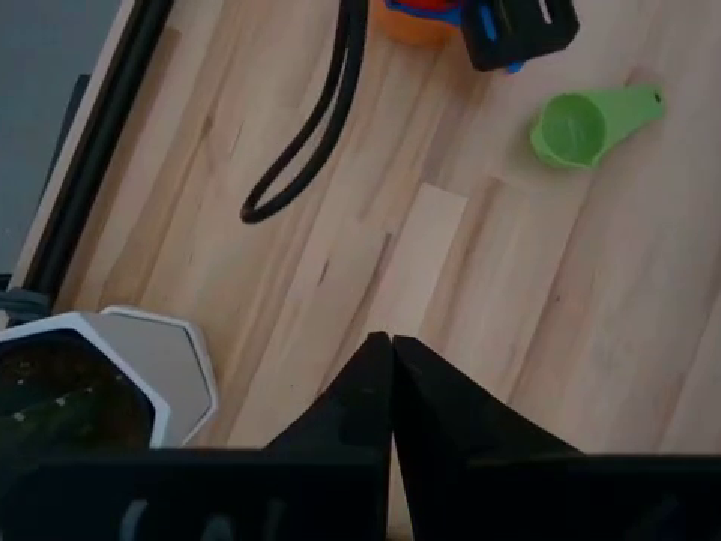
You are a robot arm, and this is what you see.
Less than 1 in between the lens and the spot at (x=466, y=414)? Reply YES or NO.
NO
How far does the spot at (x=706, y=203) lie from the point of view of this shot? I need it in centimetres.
42.1
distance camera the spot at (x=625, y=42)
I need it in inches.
16.6
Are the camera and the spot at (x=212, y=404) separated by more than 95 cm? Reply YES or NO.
NO
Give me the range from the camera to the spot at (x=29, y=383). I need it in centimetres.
26.0
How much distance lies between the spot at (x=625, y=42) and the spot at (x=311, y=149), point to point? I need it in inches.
11.3
